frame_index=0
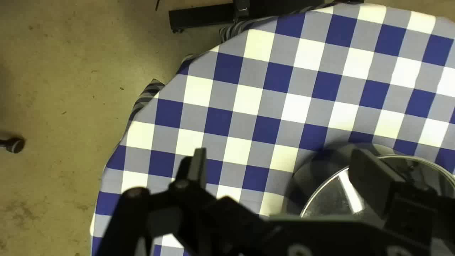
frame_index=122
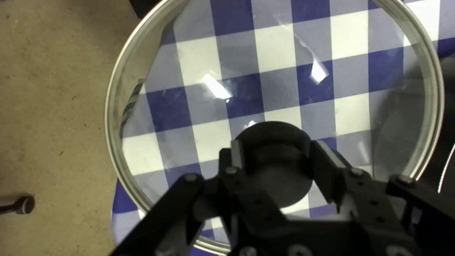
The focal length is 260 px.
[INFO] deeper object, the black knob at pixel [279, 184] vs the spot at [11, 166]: spot at [11, 166]
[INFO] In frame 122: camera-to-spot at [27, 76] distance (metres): 1.022
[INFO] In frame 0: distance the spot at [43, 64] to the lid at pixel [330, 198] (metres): 1.316
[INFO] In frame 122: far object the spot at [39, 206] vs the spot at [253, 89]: spot at [39, 206]
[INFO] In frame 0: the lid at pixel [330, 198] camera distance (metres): 0.440
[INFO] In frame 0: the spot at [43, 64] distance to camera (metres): 1.179
